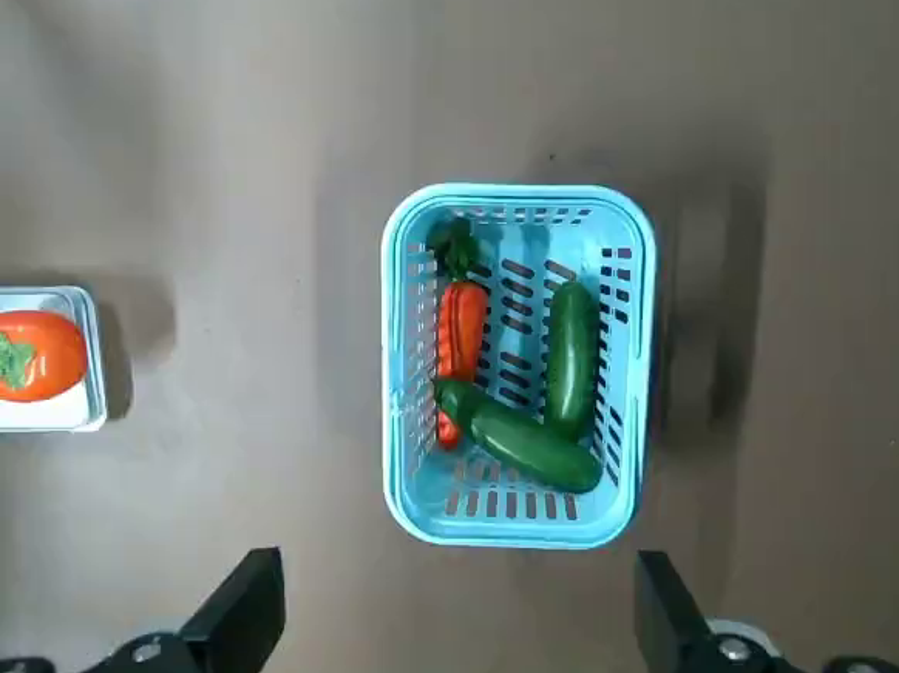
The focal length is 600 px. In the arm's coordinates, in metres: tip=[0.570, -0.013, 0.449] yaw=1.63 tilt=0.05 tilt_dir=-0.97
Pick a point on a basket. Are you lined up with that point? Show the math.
Basket: pixel (405, 485)
Spot straight below the gripper: (508, 339)
Offset right in the picture ≈ -0.078 m
Offset up in the picture ≈ -0.099 m
Picture right, in the arm's axes = (cos(yaw), sin(yaw)) = (cos(1.63), sin(1.63)) = (-0.059, 0.998)
Picture up, in the arm's axes = (-sin(yaw), cos(yaw)) = (-0.998, -0.059)
Move = offset right * picture right + offset up * picture up = -0.078 * (-0.059, 0.998) + (-0.099) * (-0.998, -0.059) = (0.103, -0.072) m
New position = tip + move = (0.570, -0.013) + (0.103, -0.072) = (0.673, -0.085) m
Length of the move = sqrt(0.103^2 + (-0.072)^2) = 0.126 m
Lined up (within 0.02 m)? 0.126 >= 0.02, so no
